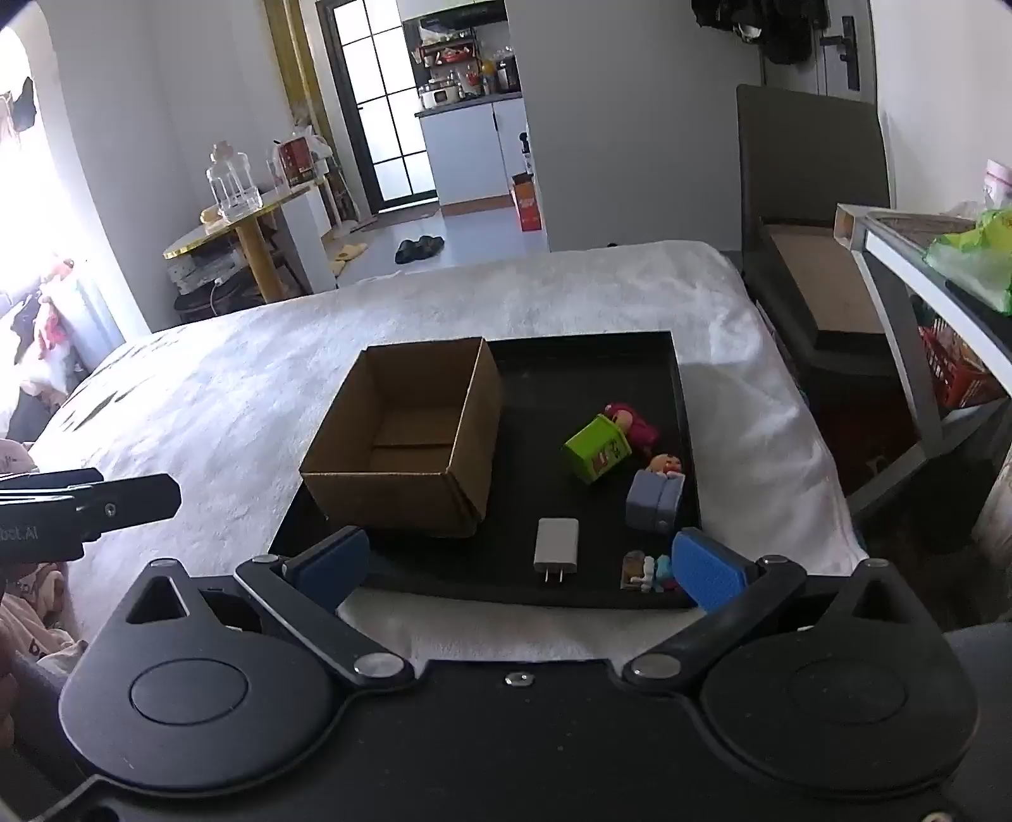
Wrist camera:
**Is it false that the cardboard box at [402, 446] is bigger than the green box toy at [599, 446] in real life?**
no

**Would a positive result for the width of the cardboard box at [402, 446] minus the width of the green box toy at [599, 446] indicate a calculation mistake?**
no

